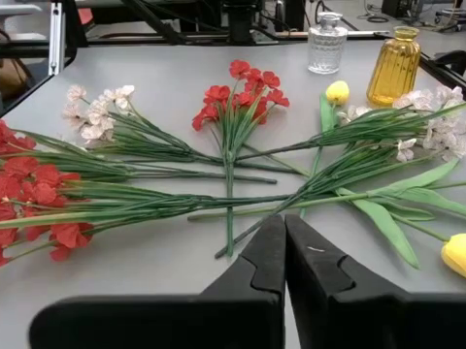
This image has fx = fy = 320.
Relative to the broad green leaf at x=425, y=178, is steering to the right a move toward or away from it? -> toward
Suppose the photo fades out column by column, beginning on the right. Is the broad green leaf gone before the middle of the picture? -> yes
